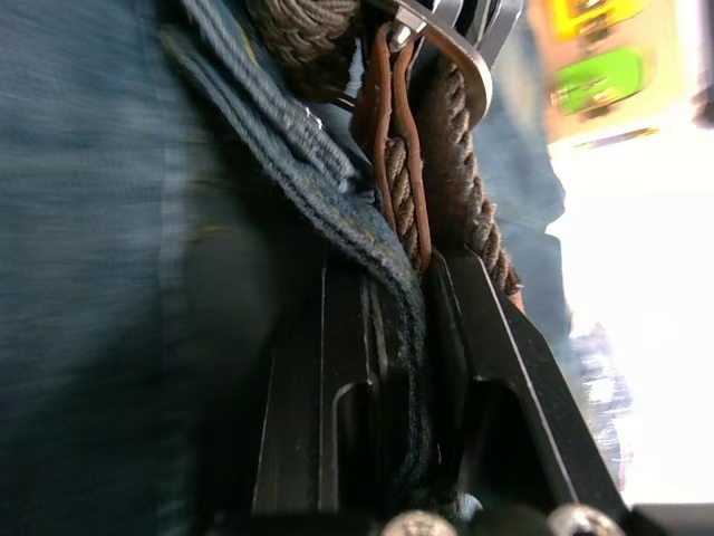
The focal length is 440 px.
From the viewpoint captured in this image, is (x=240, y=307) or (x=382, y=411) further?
(x=240, y=307)

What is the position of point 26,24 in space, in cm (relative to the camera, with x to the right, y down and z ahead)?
(-5.3, -3.9, 7.0)

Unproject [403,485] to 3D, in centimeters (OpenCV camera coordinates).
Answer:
(0.7, 3.3, 6.6)

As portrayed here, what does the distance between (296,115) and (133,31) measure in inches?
1.37

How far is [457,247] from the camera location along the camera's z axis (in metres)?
0.08

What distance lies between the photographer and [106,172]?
7.6cm

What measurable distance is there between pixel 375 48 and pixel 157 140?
0.04 meters

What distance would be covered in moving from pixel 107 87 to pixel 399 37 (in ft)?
0.18

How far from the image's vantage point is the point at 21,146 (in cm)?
6.7

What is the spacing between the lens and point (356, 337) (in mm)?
63

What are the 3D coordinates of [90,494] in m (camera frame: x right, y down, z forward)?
(-0.040, 0.034, 0.065)

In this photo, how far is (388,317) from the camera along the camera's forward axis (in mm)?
68

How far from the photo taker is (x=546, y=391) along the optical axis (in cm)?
5.8

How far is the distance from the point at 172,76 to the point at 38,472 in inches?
2.78

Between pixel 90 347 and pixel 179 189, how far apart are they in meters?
0.03

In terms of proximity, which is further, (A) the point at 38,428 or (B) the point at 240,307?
(B) the point at 240,307

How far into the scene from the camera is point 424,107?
93mm

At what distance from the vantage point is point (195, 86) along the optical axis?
8.5 centimetres

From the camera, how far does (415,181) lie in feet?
0.27

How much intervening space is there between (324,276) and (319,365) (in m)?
0.02
